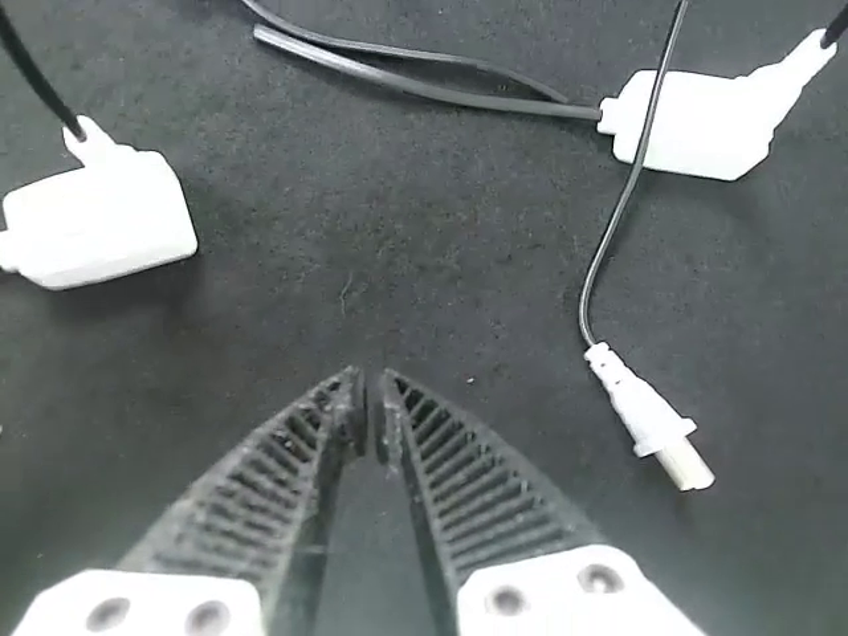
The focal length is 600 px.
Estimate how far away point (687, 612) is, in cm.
19.0
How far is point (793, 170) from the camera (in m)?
0.228
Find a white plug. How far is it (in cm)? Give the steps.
Pixel: (660, 433)
Edges: (632, 437), (664, 400)
Apparent span = √((664 − 632)² + (437 − 400)²) = 49 px
Real span ≈ 1.6 cm
Depth = focal length × real span / apparent span = 600 × 1.6 / 49 = 19.6 cm
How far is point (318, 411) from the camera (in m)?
0.117
